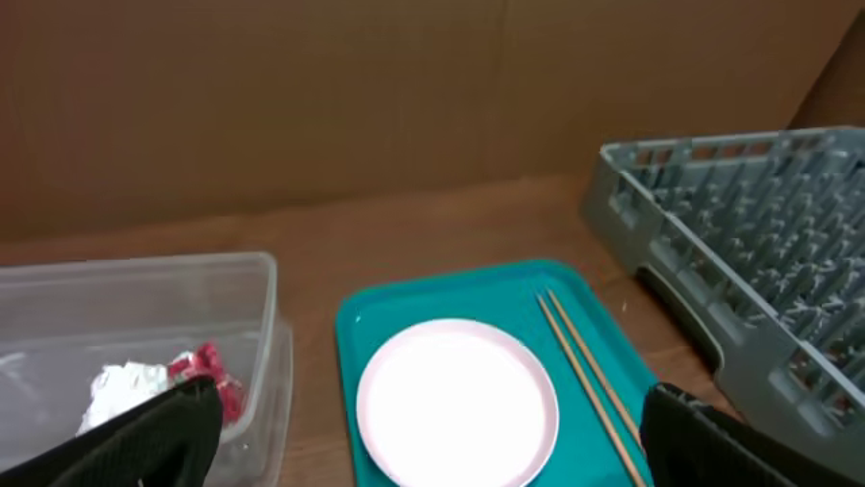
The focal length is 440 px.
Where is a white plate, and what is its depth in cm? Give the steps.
Location: (457, 406)
Endpoints: (357, 403), (556, 403)
Size in the image = 556 - 357 = 199 px
True size ≈ 18.4 cm
Depth = focal length × true size / size in the image = 440 × 18.4 / 199 = 40.7 cm
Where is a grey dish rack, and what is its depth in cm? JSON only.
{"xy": [725, 215], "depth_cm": 63.7}
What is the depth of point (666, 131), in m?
0.78
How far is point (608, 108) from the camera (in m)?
0.71
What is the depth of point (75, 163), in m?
0.55
